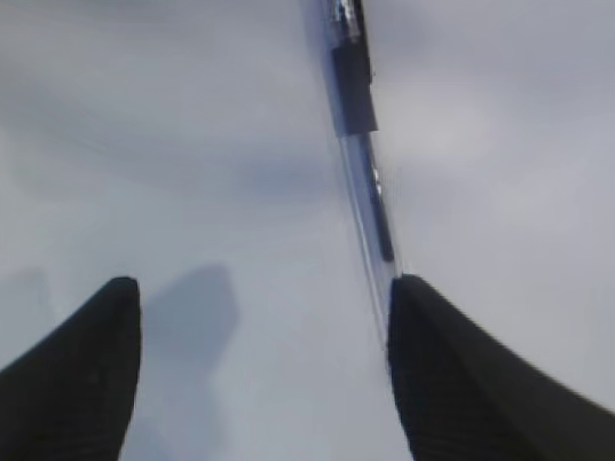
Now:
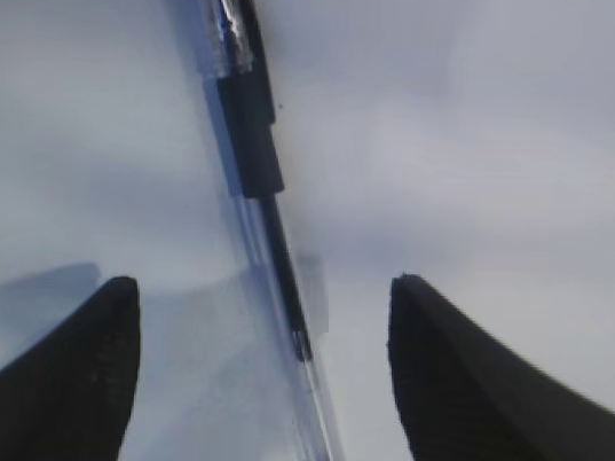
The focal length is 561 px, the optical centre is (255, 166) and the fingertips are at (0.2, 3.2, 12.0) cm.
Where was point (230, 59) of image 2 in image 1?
[343, 33]
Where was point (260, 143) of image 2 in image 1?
[361, 97]
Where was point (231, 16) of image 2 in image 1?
[345, 4]
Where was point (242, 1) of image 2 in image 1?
out of view
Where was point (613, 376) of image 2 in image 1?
out of view
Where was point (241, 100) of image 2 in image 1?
[350, 63]
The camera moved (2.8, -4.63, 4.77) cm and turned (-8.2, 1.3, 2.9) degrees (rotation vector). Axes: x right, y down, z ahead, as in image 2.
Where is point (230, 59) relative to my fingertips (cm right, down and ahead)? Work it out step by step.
Same point in image 1: (343, 33)
Lens distortion: small
Corrected for the turn = (343, 33) rotated by (8.2, -1.3, -2.9) degrees = (325, -59)
Disparity in y = -59 - 59 = -118 px
Pixels from centre = -59 - 166 = -225 px
Depth = (focal length * move down - pixels from centre * move ahead) / disparity = (561 * (-4.63) - (-225) * 4.77) / (-118) = (-2597.43 - (-1073.25)) / (-118) = -1524.18 / (-118) = 12.9 cm
Right of the camera = (x - centre x) * depth / focal length = (230 - 255) * 12.9 / 561 = -0.6 cm
Down from the camera = (y - centre y) * depth / focal length = (59 - 166) * 12.9 / 561 = -2.5 cm
From the fingertips = (right, down, depth) - fingertips = (-0.6, -2.5, 12.9) - (0.2, 3.2, 12.0) = (-0.8, -5.7, 0.9) cm
Between the fingers? no
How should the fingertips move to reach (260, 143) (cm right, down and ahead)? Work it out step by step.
Same point in image 1: (361, 97)
Lens distortion: small
Corrected for the turn = (361, 97) rotated by (8.2, -1.3, -2.9) degrees = (345, 9)
Disparity in y = 9 - 143 = -134 px
Pixels from centre = 9 - 166 = -157 px
Depth = (focal length * move down - pixels from centre * move ahead) / disparity = (561 * (-4.63) - (-157) * 4.77) / (-134) = (-2597.43 - (-748.89)) / (-134) = -1848.54 / (-134) = 13.8 cm
Right of the camera = (x - centre x) * depth / focal length = (260 - 255) * 13.8 / 561 = 0.1 cm
Down from the camera = (y - centre y) * depth / focal length = (143 - 166) * 13.8 / 561 = -0.6 cm
From the fingertips = (right, down, depth) - fingertips = (0.1, -0.6, 13.8) - (0.2, 3.2, 12.0) = (-0.1, -3.8, 1.8) cm
Between the fingers? no
